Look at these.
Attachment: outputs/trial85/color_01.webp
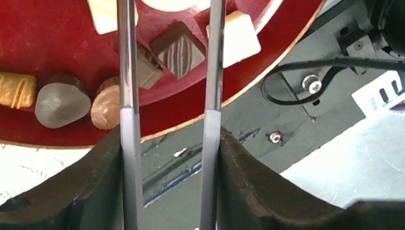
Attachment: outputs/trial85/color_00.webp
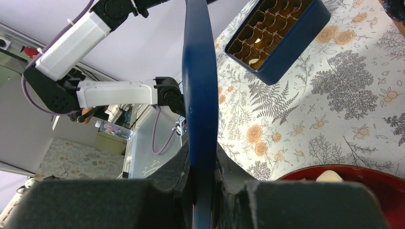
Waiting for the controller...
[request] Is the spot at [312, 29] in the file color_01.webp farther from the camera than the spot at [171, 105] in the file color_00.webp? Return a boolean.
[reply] false
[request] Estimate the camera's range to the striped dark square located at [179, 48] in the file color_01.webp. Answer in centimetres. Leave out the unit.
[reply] 22.4
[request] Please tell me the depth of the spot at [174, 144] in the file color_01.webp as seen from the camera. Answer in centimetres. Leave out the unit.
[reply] 29.1
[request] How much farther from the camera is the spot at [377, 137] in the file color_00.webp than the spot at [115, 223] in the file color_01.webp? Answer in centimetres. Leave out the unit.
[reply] 15.6
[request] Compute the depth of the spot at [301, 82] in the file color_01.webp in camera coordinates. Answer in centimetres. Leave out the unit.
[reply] 27.7
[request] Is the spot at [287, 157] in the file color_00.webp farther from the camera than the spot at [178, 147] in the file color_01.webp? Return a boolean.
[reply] true
